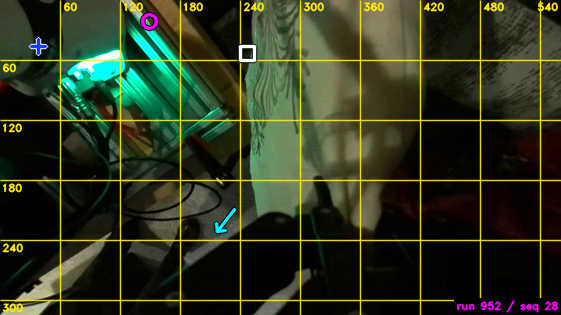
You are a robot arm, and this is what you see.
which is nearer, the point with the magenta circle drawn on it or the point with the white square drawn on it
the point with the magenta circle drawn on it

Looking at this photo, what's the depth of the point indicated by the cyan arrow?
63.8 inches

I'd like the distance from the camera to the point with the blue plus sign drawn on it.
13.4 inches

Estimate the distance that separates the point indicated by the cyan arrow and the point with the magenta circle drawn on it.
50.6 inches

